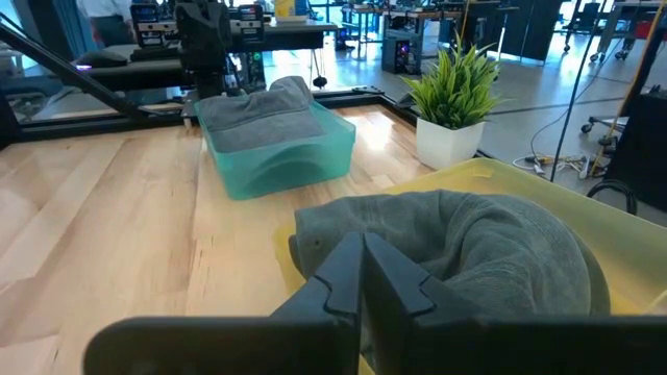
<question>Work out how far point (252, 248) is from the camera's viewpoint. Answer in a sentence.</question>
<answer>Along the camera's viewing axis, point (252, 248) is 34.8 cm out.</answer>
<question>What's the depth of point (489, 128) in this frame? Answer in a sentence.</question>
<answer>The depth of point (489, 128) is 287.5 cm.</answer>
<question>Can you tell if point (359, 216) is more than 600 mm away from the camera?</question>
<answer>No.</answer>
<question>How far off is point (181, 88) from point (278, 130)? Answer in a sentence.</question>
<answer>In the real scene, point (278, 130) and point (181, 88) are separated by 62.5 cm, point to point.</answer>
